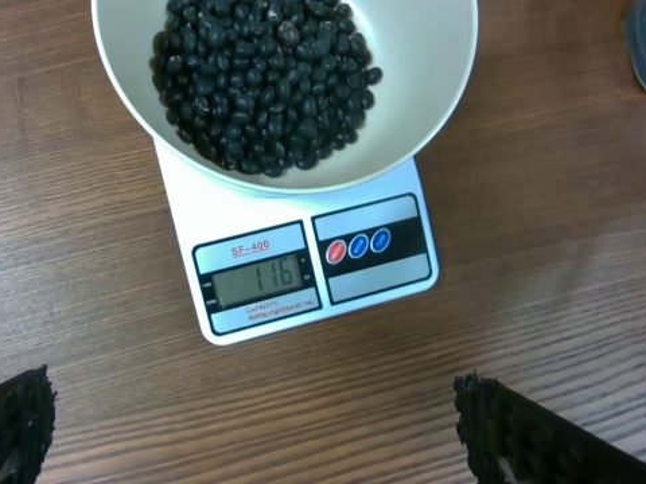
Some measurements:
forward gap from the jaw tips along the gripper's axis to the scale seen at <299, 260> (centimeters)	16
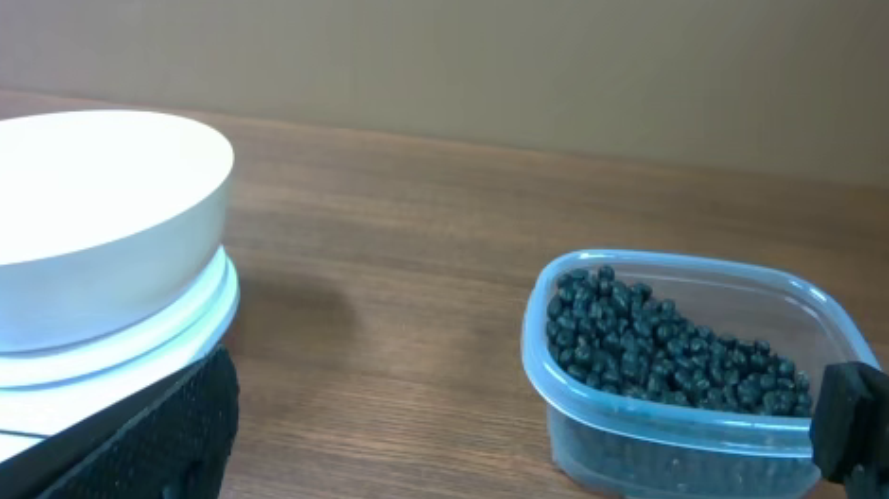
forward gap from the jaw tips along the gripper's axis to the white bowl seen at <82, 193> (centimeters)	26
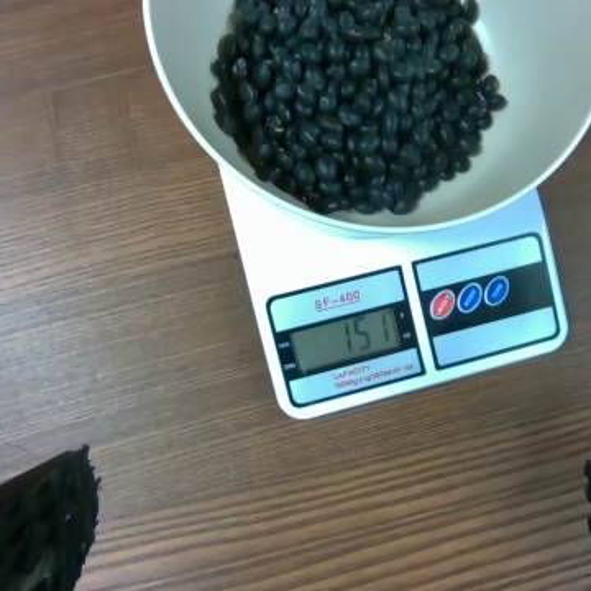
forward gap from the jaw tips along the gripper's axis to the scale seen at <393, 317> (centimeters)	16
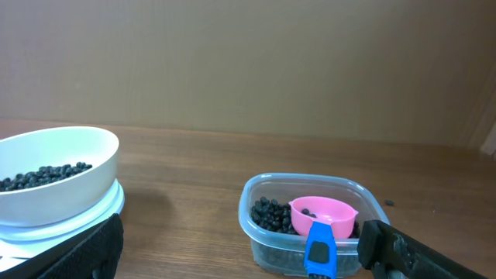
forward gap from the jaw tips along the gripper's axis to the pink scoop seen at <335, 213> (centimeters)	18
